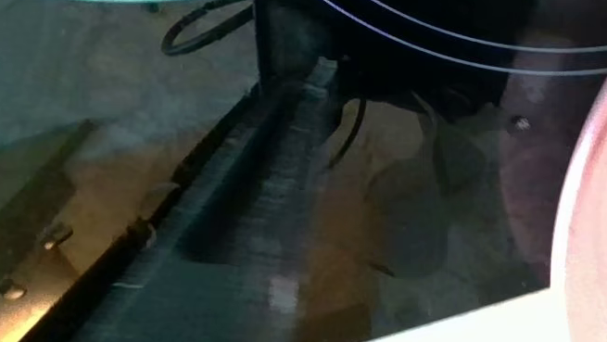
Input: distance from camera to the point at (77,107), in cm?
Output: Around 15.2 cm.
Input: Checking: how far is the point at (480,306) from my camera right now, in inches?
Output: Somewhere near 7.1 in.
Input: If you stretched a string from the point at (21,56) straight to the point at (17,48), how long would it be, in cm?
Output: That's roughly 0.2 cm.
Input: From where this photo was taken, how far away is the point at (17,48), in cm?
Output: 14.5 cm or so.
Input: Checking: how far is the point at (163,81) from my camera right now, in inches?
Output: Roughly 5.8 in from the viewpoint.
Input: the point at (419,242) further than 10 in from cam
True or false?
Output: False
